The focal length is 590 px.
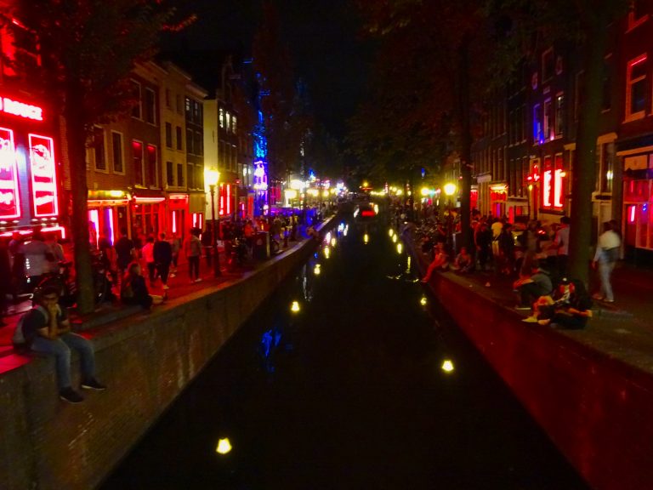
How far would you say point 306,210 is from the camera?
54469 mm

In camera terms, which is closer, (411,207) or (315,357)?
(315,357)

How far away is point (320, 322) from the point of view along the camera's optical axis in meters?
17.7

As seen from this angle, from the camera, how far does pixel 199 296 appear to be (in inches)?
505

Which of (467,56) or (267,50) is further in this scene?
(267,50)

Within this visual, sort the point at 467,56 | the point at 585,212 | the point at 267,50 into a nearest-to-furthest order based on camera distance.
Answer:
the point at 585,212, the point at 467,56, the point at 267,50

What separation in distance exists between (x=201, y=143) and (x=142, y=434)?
31028mm

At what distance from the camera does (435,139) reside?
108 feet

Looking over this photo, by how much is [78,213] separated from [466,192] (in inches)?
546

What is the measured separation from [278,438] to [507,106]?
32.5 metres

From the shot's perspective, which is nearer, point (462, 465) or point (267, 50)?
point (462, 465)

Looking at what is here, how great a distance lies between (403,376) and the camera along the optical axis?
12617 mm

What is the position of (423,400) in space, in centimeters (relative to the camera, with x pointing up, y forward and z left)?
(-294, 1122, -183)

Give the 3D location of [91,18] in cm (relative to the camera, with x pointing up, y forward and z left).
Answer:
(348, 909, 361)

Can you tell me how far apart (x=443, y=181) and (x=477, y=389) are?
81.6 feet

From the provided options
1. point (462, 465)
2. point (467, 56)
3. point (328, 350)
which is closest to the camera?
point (462, 465)

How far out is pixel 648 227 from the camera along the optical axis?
16.8m

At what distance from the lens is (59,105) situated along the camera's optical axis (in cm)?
988

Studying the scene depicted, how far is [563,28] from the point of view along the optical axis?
1228 cm

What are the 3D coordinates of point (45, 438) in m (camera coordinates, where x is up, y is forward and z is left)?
(-2.04, 6.23, 2.96)

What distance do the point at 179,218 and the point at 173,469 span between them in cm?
2623

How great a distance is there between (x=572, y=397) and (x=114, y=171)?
20.5 metres

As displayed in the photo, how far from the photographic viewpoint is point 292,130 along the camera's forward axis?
46.7 metres
